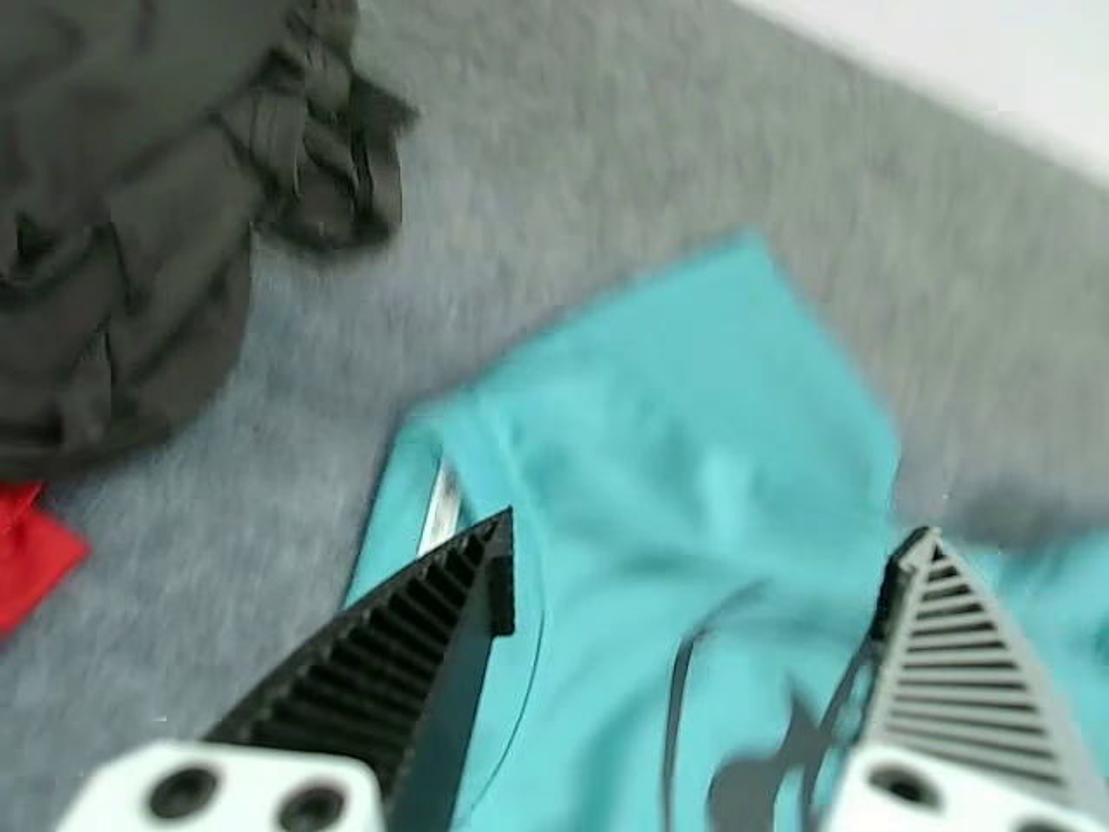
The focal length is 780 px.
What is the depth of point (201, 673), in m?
0.226
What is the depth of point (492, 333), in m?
0.286
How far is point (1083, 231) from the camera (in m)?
0.362
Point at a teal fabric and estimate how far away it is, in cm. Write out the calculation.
Position in the image: (687, 449)
Edge pixels: (519, 348), (743, 753)
Span in the image = √((743 − 519)² + (753 − 348)²) = 463 px
Real span ≈ 15.3 cm
Distance = focal length × real span / span in the image = 780 × 15.3 / 463 = 25.8 cm
